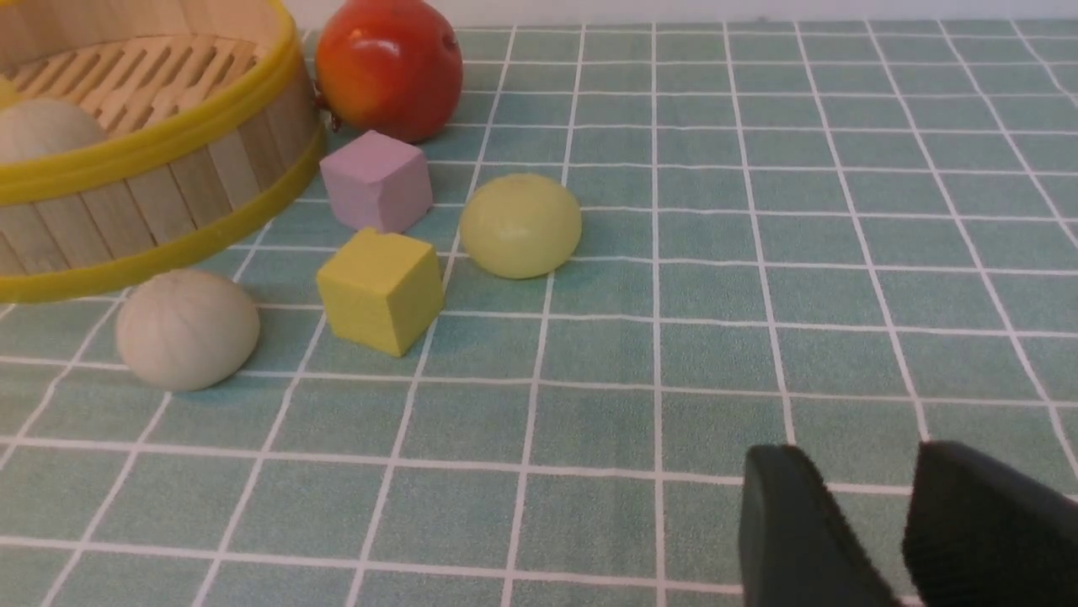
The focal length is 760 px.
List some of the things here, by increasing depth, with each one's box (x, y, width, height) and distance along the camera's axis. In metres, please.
beige round object: [115, 269, 145, 122]; 0.287 m
yellow cube: [316, 228, 129, 129]; 0.292 m
yellow round object: [460, 174, 122, 105]; 0.325 m
beige round object: [0, 98, 109, 66]; 0.335 m
yellow wooden basket: [0, 0, 326, 303]; 0.336 m
pink cube: [320, 131, 113, 103]; 0.348 m
yellow round object: [0, 76, 21, 34]; 0.391 m

